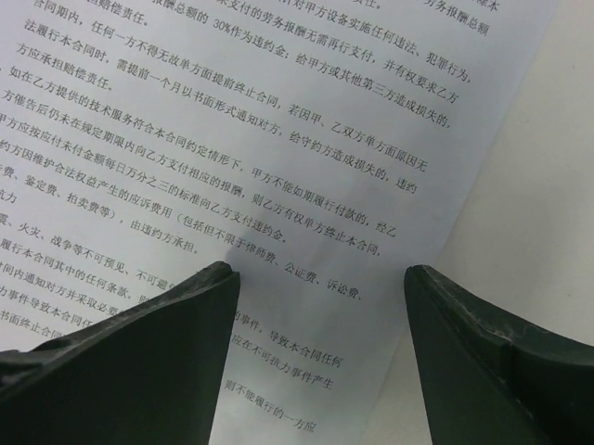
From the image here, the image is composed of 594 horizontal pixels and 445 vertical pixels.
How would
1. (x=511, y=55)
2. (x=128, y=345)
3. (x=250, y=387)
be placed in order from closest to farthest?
(x=128, y=345) → (x=511, y=55) → (x=250, y=387)

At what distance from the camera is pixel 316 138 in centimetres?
14.8

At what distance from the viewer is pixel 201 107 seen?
0.496 feet

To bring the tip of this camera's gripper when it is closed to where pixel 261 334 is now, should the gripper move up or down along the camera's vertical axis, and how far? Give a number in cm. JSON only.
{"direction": "down", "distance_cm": 2.5}

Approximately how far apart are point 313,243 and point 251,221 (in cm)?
2.4

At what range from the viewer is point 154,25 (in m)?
0.15

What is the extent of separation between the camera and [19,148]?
0.16 meters

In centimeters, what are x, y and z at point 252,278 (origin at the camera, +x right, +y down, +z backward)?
(-1.6, 2.1, -15.5)

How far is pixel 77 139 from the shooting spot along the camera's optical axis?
157 millimetres

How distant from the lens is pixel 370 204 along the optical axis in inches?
5.82

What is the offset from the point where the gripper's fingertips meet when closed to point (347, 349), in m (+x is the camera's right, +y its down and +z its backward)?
(0.011, 0.031, -0.005)

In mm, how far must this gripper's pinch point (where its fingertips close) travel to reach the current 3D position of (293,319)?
22

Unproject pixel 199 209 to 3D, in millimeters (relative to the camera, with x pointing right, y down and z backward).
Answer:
(-36, -5, -155)

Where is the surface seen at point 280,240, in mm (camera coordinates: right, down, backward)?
(-6, 7, -152)

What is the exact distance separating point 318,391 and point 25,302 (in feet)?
0.39

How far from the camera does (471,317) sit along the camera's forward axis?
0.289 feet

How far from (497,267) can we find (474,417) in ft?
0.28

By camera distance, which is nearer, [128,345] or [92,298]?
[128,345]

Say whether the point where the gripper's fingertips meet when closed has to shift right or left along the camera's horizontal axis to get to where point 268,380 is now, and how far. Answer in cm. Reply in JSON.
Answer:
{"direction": "left", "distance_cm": 2.0}

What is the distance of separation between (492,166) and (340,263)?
6.7 cm

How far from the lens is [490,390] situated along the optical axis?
0.07 meters

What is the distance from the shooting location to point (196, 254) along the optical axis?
0.16 meters

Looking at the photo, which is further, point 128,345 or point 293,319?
point 293,319

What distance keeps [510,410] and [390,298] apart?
0.09 m

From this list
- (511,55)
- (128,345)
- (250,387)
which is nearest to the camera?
(128,345)

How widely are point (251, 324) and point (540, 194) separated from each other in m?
0.12
